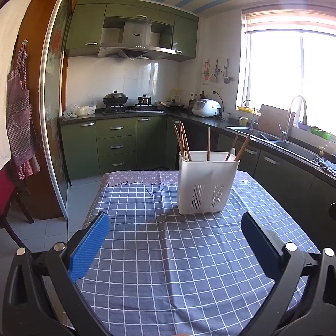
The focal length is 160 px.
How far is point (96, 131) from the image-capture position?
1593 mm

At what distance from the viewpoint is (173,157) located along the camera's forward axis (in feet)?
6.472

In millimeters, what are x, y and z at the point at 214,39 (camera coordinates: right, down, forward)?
(600, -1752, 1567)

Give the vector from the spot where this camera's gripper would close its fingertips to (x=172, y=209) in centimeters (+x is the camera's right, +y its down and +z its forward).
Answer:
(0.7, 7.9, 30.4)

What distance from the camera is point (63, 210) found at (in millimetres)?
1160

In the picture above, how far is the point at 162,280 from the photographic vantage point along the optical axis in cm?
24.0

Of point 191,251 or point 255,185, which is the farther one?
point 255,185

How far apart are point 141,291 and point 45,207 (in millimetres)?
1402

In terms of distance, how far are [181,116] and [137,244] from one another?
1567 millimetres

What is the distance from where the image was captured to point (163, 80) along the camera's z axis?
7.257 feet

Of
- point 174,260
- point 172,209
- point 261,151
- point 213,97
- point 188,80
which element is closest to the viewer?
point 174,260

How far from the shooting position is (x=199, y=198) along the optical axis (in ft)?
1.284

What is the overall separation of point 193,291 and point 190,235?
0.459ft

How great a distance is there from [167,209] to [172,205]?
2.6 centimetres

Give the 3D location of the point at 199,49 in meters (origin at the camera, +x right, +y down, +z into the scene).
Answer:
(0.430, -1.708, 1.797)

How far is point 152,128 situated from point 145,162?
460mm

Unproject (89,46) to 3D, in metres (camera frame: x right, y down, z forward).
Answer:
(-0.909, -1.368, 1.229)

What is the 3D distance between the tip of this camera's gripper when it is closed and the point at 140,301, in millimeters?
208

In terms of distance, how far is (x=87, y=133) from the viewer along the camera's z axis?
5.088ft

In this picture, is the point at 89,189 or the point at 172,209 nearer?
the point at 172,209

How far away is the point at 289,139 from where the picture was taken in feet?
3.582

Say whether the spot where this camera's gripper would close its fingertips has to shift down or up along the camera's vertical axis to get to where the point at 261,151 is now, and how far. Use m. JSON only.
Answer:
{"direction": "up", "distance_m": 0.143}

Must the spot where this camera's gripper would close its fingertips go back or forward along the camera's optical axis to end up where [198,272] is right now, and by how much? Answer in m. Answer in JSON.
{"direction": "forward", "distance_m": 0.125}

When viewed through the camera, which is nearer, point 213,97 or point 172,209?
point 172,209

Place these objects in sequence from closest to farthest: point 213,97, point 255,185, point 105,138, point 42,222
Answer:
point 255,185 → point 42,222 → point 105,138 → point 213,97

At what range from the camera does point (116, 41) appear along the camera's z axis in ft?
5.191

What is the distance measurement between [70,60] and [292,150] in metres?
2.671
